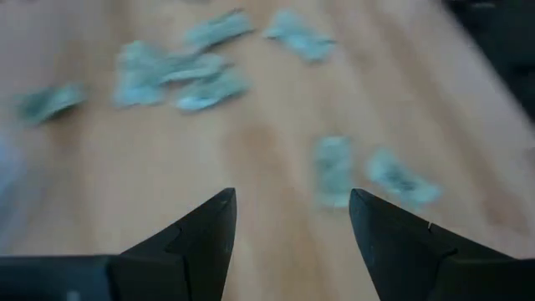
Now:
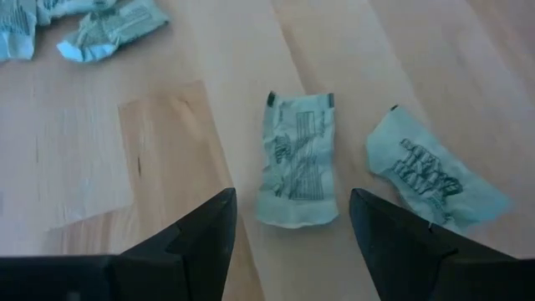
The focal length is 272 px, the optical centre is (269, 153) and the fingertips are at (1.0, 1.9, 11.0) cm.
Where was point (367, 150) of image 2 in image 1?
[367, 168]
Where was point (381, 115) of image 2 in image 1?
[372, 150]
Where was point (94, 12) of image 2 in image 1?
[203, 79]
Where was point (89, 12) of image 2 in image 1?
[200, 78]
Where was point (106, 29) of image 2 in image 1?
[212, 89]
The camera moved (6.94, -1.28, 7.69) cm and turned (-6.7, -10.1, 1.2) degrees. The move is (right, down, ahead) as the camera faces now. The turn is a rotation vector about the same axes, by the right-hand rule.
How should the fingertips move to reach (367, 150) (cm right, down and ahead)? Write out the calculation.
Same point in image 1: (367, 168)
Lens distortion: small
With the camera's turn undone = (367, 168) rotated by (6.7, 10.1, -1.2) degrees = (426, 133)
Disparity in x = 426 − 367 = 59 px
Pixels from centre = 426 − 269 = 157 px
Depth = (focal length × move right − pixels from centre × move ahead) / disparity = (272 × 6.94 − 157 × 7.69) / 59 = (1887.68 − 1207.33) / 59 = 680.35 / 59 = 11.5 cm
Right of the camera = (x − centre x) × depth / focal length = (367 − 269) × 11.5 / 272 = 4.1 cm
Down from the camera = (y − centre y) × depth / focal length = (150 − 153) × 11.5 / 272 = -0.1 cm
Offset = (right, down, depth) − fingertips = (4.1, -0.1, 11.5) − (1.0, 1.9, 11.0) = (3.1, -2.0, 0.5) cm
Between the fingers? maybe
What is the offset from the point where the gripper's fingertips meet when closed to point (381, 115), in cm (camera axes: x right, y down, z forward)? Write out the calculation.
Same point in image 1: (372, 150)
Lens distortion: small
With the camera's turn undone = (372, 150) rotated by (6.7, 10.1, -1.2) degrees = (432, 113)
Disparity in x = 432 − 381 = 51 px
Pixels from centre = 432 − 269 = 163 px
Depth = (focal length × move right − pixels from centre × move ahead) / disparity = (272 × 6.94 − 163 × 7.69) / 51 = (1887.68 − 1253.47) / 51 = 634.21 / 51 = 12.4 cm
Right of the camera = (x − centre x) × depth / focal length = (381 − 269) × 12.4 / 272 = 5.1 cm
Down from the camera = (y − centre y) × depth / focal length = (115 − 153) × 12.4 / 272 = -1.7 cm
Offset = (right, down, depth) − fingertips = (5.1, -1.7, 12.4) − (1.0, 1.9, 11.0) = (4.1, -3.6, 1.4) cm
Between the fingers? no
